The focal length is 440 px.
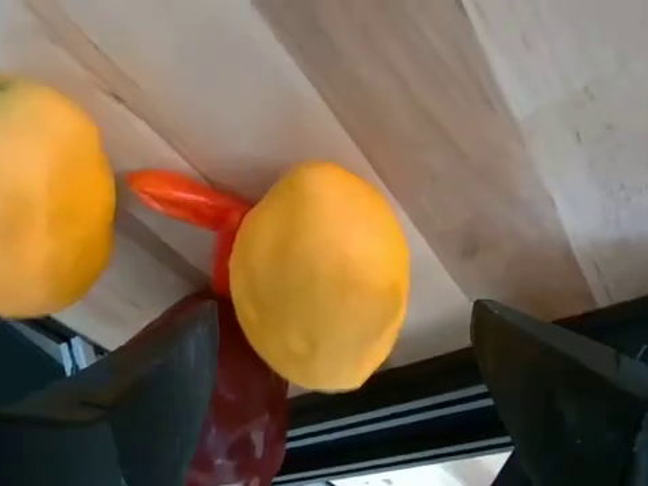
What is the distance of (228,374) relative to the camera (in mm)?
150

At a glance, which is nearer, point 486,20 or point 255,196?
point 486,20

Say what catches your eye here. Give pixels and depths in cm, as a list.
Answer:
- yellow lemon (317, 276): 12.0 cm

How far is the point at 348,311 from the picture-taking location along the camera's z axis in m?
0.126

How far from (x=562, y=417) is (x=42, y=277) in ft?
0.439

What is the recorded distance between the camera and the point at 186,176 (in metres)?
0.152

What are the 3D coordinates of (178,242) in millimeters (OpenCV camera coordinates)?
(-59, 0, 175)

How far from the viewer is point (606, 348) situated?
3.03 inches

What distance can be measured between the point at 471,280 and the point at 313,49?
11.0cm

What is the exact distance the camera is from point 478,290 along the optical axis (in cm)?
18.3

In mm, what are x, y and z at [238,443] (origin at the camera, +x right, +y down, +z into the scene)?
(-29, 67, 144)

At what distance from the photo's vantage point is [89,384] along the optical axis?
63mm

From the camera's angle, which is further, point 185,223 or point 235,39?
point 185,223

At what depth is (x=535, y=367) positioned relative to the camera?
82 mm

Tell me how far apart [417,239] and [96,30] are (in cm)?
12.3

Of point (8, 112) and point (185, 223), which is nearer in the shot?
point (8, 112)

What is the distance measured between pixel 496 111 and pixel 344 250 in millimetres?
61

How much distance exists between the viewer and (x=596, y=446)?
68 millimetres
